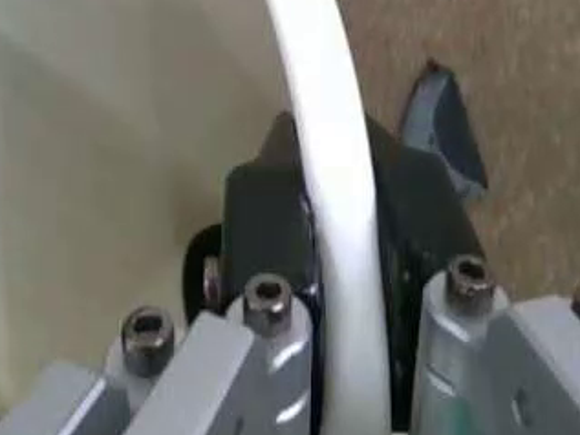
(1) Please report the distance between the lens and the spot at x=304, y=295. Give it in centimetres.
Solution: 9.5 centimetres
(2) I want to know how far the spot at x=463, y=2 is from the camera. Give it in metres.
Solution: 0.380 metres
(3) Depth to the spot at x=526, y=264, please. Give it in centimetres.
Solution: 34.6 centimetres
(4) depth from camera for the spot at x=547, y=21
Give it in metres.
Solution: 0.363 metres
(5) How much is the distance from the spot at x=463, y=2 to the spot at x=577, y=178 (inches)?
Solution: 4.2 inches
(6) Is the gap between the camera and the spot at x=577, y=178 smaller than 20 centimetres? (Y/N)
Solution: N
